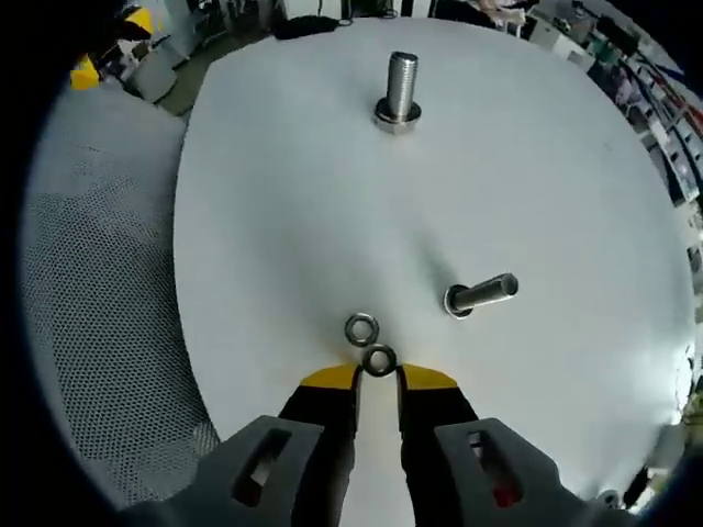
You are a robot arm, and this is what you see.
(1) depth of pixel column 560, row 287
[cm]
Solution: about 13.8 cm
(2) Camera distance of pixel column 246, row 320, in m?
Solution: about 0.129 m
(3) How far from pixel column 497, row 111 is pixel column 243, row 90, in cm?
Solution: about 29.4 cm
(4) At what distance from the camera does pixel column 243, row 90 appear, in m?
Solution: about 0.190 m
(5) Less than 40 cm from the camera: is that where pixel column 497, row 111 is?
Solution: yes
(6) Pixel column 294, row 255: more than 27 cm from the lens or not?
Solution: no
